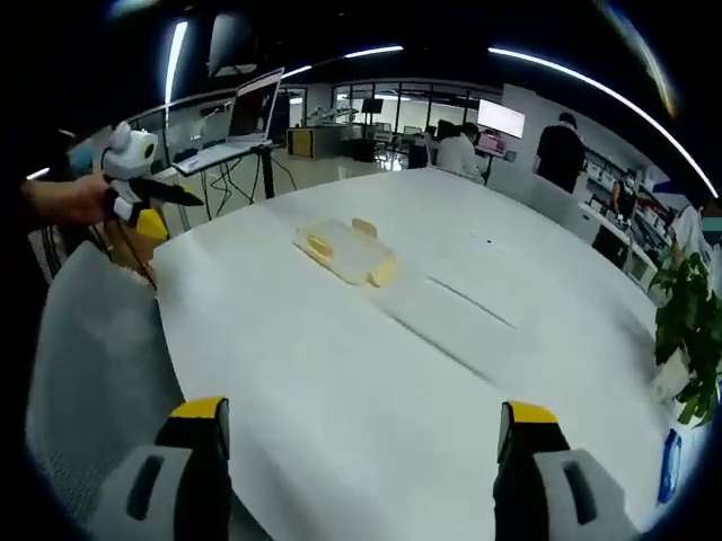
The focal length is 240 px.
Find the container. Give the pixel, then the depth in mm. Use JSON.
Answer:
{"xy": [345, 251], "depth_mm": 388}

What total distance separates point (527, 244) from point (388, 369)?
53.0cm

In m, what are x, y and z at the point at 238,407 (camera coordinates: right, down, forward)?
(-0.119, 0.114, 0.184)

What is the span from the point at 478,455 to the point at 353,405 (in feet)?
0.435

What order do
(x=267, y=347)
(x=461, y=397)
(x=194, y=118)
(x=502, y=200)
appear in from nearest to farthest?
(x=461, y=397), (x=267, y=347), (x=502, y=200), (x=194, y=118)

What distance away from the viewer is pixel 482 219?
0.582m

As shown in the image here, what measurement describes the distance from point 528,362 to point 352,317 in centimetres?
23.9

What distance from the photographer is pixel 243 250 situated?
1.255ft

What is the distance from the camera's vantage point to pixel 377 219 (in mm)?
503

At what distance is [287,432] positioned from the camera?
17.4 cm

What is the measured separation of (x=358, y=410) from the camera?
0.650 ft

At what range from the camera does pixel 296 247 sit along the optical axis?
398 mm

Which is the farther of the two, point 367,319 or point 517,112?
point 517,112

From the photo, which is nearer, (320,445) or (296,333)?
(320,445)

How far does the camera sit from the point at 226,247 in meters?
0.389

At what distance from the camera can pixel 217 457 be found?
57 millimetres

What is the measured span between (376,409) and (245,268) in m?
0.284

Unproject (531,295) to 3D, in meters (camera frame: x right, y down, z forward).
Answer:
(0.300, 0.013, 0.343)

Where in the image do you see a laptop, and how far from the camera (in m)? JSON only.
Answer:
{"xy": [254, 107], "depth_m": 0.521}
